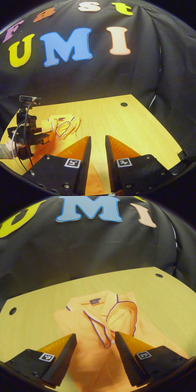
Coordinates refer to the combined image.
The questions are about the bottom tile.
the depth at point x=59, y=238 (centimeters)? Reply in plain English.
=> Point x=59, y=238 appears at a camera distance of 30.3 cm.
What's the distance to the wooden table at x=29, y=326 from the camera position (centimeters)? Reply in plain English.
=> The wooden table at x=29, y=326 lies at roughly 22.7 cm from the camera.
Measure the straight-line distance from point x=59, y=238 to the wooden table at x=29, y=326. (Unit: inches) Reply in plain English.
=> The straight-line distance between point x=59, y=238 and the wooden table at x=29, y=326 is 17.7 in.
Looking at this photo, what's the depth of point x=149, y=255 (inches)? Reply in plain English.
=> In this image, the depth of point x=149, y=255 is roughly 20.4 in.
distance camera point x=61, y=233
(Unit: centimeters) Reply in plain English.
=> Point x=61, y=233 is at a depth of 28.8 cm.
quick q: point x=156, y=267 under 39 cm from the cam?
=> nope
